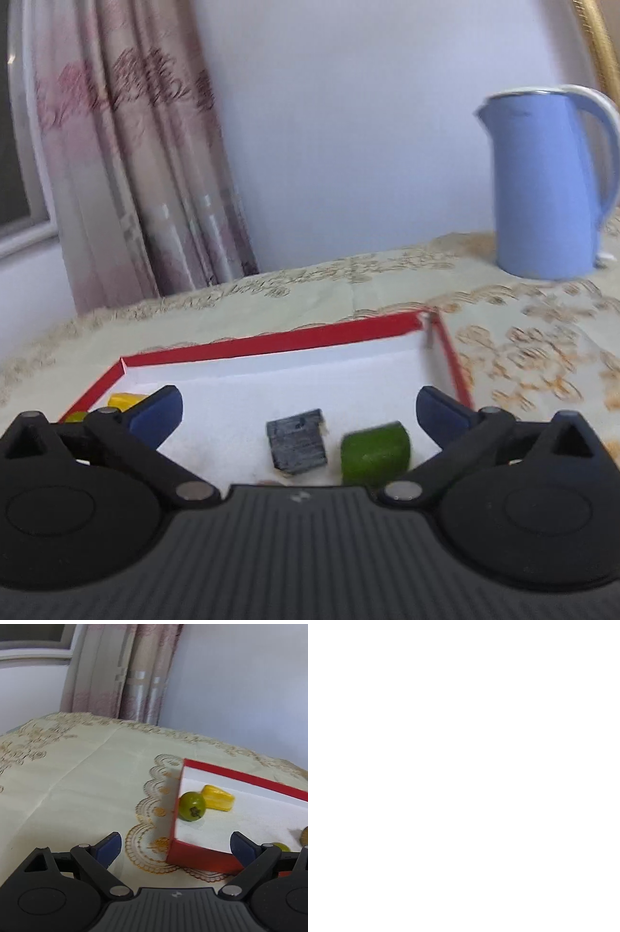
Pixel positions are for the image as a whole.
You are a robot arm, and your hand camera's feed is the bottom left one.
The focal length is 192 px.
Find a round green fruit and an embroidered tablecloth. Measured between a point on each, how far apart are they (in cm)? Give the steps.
Round green fruit: at (192, 806), depth ≈ 21.2 cm
Embroidered tablecloth: at (62, 777), depth ≈ 24.0 cm
Gap in the image plane ≈ 18.4 cm
Depth gap = 24.0 − 21.2 = 2.8 cm
Distance = √(gap in the image plane² + depth gap²) = √(18.4² + 2.8²) = 18.6 cm
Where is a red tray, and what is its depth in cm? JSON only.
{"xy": [252, 778], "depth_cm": 31.9}
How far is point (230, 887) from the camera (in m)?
0.062
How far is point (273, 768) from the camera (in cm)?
51.6
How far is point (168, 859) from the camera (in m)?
0.168
